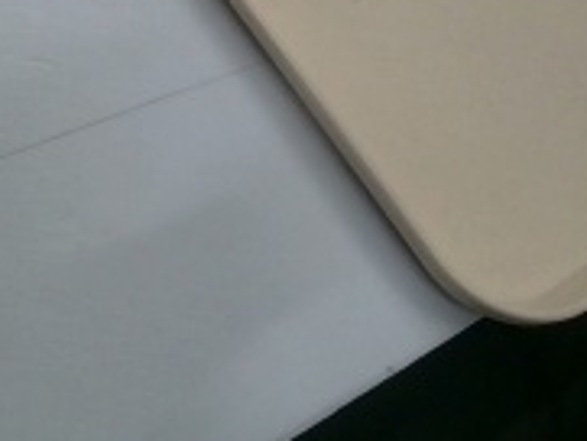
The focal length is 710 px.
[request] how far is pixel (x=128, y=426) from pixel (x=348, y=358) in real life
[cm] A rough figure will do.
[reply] 6 cm
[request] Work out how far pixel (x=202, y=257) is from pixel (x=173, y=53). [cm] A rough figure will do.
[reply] 7 cm
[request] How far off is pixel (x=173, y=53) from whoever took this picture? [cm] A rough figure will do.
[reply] 23 cm
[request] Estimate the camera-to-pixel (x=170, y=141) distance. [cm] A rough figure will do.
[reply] 21 cm
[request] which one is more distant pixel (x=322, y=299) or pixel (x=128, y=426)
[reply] pixel (x=322, y=299)
